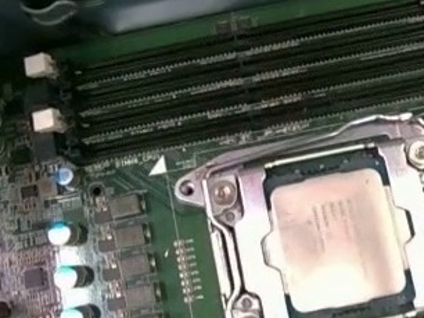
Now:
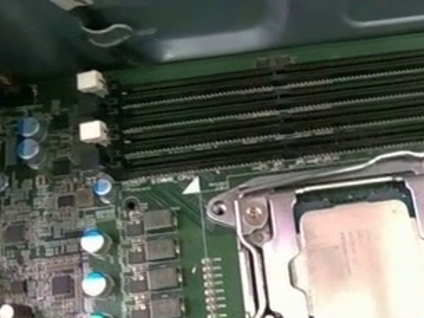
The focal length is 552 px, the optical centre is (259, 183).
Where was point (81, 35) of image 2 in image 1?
[23, 14]
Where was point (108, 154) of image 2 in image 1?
[65, 143]
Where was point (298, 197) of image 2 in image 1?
[268, 172]
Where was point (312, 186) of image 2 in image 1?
[282, 159]
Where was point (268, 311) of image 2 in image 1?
[243, 291]
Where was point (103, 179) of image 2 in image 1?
[64, 168]
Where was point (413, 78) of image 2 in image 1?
[384, 33]
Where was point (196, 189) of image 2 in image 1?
[162, 169]
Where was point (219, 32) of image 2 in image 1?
out of view
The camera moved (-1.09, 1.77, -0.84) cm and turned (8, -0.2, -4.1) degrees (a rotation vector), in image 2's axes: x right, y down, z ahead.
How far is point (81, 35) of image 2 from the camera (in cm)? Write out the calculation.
Match in image 1: (23, 14)
Lens distortion: small
Corrected for the turn = (23, 14) rotated by (-8, 0.2, 4.1) degrees = (43, 80)
Shift in y = 80 - 35 = 45 px
Pixels from centre = 80 - 183 = -103 px
Depth = (focal length * move down - pixels from centre * move ahead) / shift = (552 * 1.77 - (-103) * (-0.84)) / 45 = (977.04 - 86.52) / 45 = 890.52 / 45 = 19.8 cm
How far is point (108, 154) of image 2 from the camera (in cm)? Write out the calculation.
Match in image 1: (65, 143)
Lens distortion: small
Corrected for the turn = (65, 143) rotated by (-8, 0.2, 4.1) degrees = (68, 206)
Shift in y = 206 - 154 = 52 px
Pixels from centre = 206 - 183 = 23 px
Depth = (focal length * move down - pixels from centre * move ahead) / shift = (552 * 1.77 - 23 * (-0.84)) / 52 = (977.04 - (-19.32)) / 52 = 996.36 / 52 = 19.2 cm
